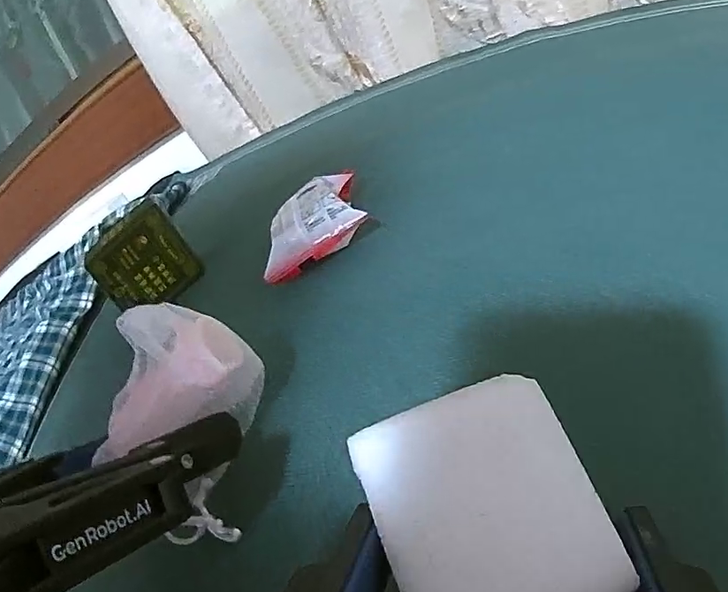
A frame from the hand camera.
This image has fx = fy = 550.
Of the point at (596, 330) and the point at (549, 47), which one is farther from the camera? The point at (549, 47).
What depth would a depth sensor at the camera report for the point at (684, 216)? 7.9 inches.
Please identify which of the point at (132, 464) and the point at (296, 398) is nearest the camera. The point at (132, 464).
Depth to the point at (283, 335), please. 10.8 inches.
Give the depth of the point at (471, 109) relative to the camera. 15.6 inches.
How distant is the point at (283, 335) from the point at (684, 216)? 7.8 inches.
